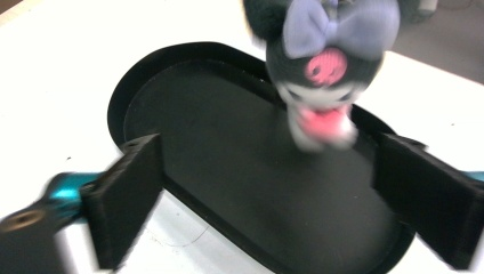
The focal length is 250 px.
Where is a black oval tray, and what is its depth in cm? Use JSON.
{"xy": [291, 202], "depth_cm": 21.3}
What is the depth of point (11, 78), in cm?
33.1
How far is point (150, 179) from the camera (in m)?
0.084
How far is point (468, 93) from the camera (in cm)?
27.1
